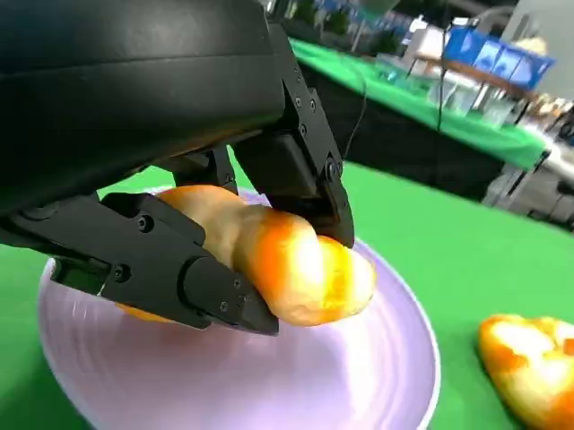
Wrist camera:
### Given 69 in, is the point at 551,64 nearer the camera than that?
Yes

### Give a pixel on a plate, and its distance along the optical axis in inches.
359,376, 7 in

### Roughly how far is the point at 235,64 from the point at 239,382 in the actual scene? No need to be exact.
5 in

